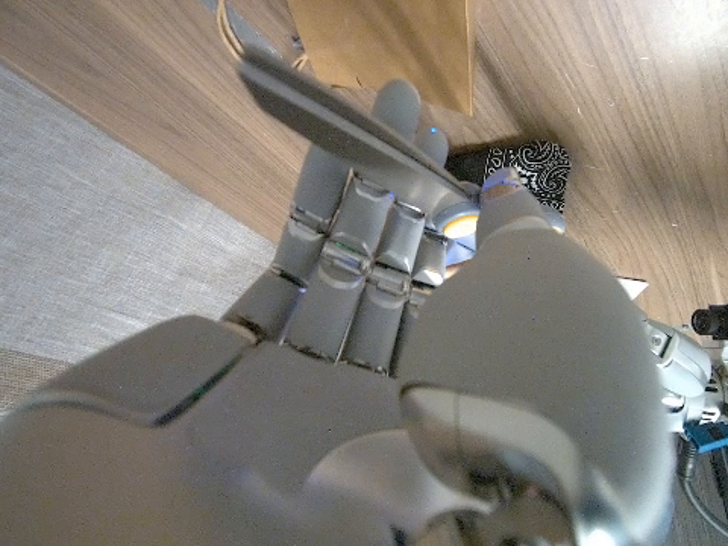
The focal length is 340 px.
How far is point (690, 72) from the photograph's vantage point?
0.740 feet

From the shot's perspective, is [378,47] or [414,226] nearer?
[414,226]

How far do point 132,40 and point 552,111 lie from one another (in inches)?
15.38

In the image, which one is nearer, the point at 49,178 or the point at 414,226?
the point at 414,226

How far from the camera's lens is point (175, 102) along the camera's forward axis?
1.309ft

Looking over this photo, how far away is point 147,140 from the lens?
18.17 inches

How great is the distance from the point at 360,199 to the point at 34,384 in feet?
1.437

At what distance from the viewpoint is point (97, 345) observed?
1.373 ft

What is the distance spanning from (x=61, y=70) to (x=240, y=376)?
0.499 meters

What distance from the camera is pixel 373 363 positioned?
104mm

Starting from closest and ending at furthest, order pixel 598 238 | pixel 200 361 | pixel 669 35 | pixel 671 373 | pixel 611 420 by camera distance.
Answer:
pixel 611 420
pixel 200 361
pixel 671 373
pixel 669 35
pixel 598 238

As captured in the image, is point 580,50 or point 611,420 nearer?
point 611,420

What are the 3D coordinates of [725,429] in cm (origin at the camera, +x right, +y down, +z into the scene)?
(24.0, 9.7, 18.9)

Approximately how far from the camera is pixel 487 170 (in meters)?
0.316

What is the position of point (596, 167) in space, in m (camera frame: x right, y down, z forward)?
(0.231, -0.097, 0.307)

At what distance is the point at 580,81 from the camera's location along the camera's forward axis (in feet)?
0.837

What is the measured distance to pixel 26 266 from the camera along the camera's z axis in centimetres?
39.9

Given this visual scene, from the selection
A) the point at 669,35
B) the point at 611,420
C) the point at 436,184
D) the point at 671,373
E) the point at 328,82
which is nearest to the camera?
the point at 611,420

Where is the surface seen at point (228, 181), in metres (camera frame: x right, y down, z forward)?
(-0.175, -0.112, 0.482)

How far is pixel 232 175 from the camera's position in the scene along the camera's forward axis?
1.539 feet

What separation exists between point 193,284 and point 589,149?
499 millimetres

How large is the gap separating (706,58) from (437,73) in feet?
0.646

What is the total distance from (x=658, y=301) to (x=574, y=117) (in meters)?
0.332
